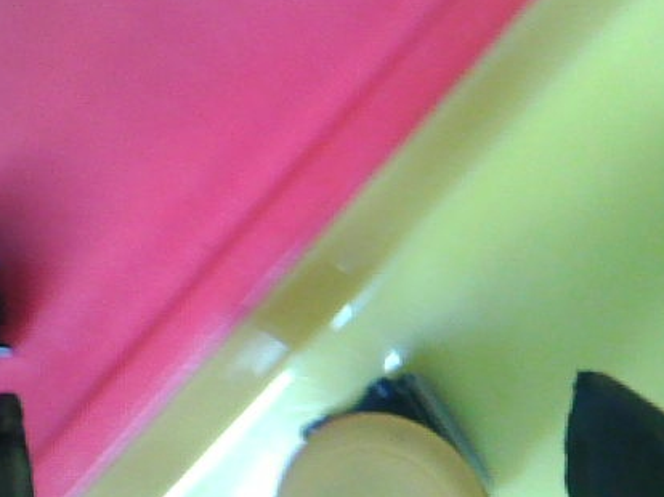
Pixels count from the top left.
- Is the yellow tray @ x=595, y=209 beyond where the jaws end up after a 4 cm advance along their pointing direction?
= Yes.
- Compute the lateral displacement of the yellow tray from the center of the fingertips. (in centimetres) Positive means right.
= 7.4
